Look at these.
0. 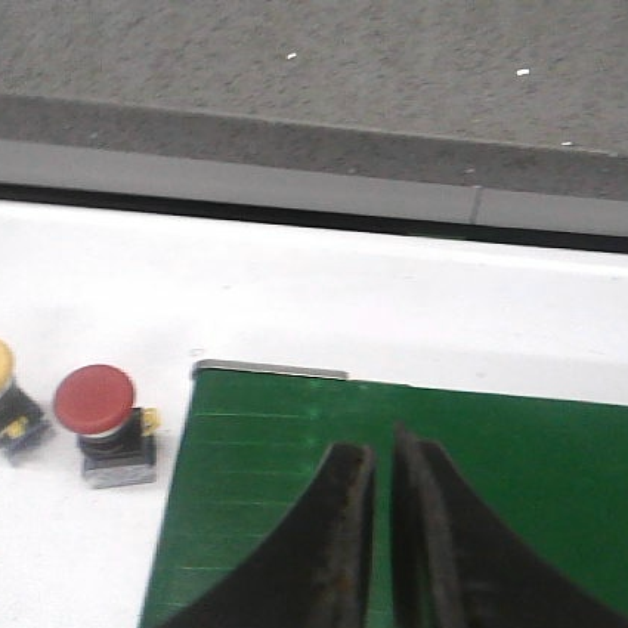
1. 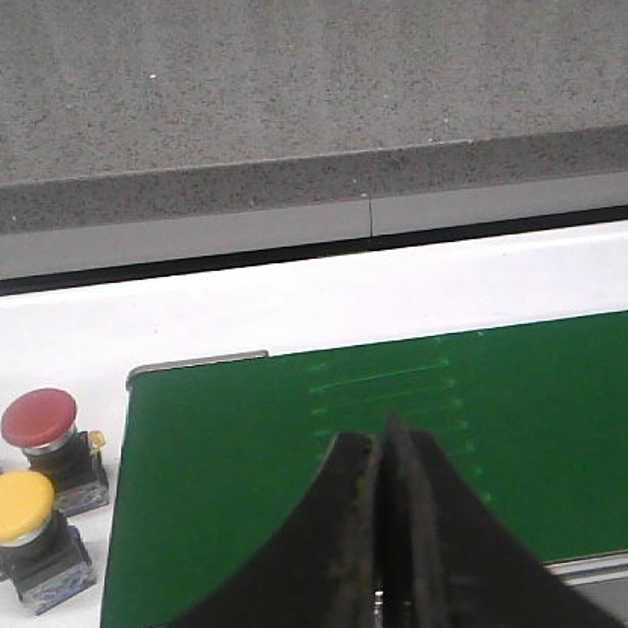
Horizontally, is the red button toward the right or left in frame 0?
left
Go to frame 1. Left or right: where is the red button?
left
